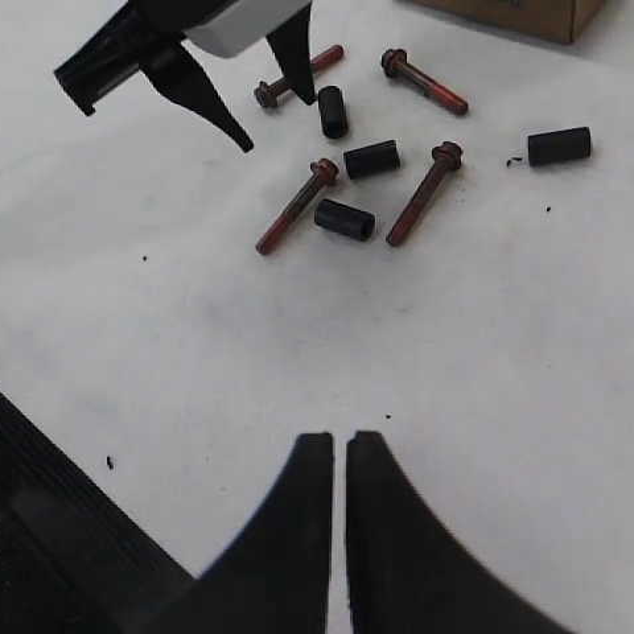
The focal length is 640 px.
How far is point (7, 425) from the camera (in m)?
0.392
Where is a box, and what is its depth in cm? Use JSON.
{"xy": [559, 20], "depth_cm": 42.0}
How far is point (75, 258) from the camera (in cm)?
45.2
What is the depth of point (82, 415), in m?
0.387
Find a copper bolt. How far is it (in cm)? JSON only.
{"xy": [324, 171], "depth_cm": 41.4}
